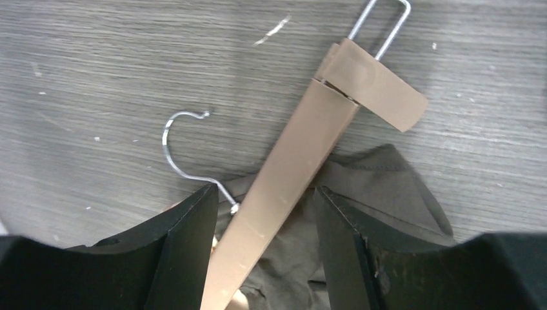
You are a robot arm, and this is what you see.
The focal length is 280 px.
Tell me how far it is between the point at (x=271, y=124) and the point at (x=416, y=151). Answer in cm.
about 8.4cm
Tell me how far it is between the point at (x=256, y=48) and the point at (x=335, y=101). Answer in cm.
about 5.8cm
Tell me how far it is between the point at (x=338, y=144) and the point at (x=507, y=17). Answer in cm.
about 9.6cm
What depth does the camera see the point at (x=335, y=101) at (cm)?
about 13.8cm
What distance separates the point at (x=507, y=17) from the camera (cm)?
about 12.5cm
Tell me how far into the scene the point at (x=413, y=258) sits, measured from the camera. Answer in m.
about 0.048m
